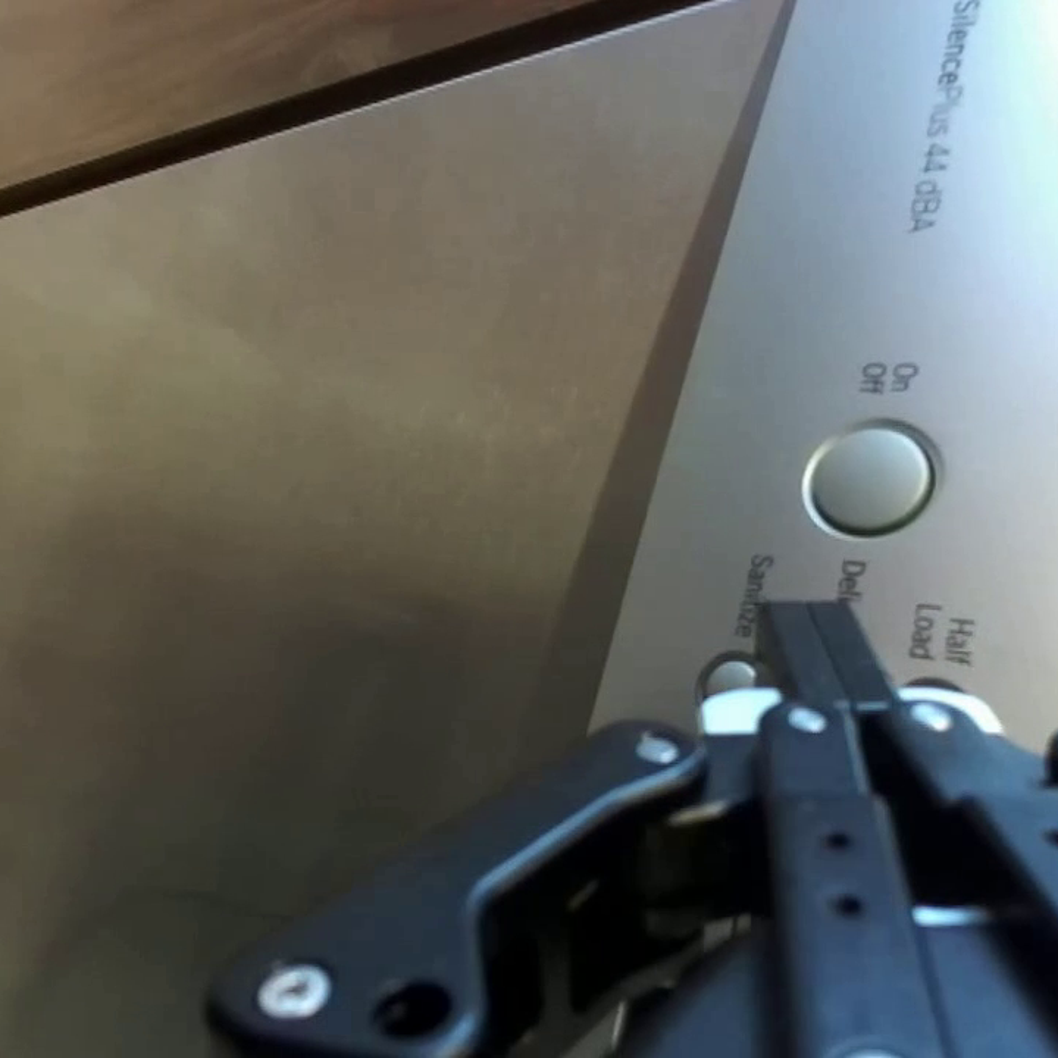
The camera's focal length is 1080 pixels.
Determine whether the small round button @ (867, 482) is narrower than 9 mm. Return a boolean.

false

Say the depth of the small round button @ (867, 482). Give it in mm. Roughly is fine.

195

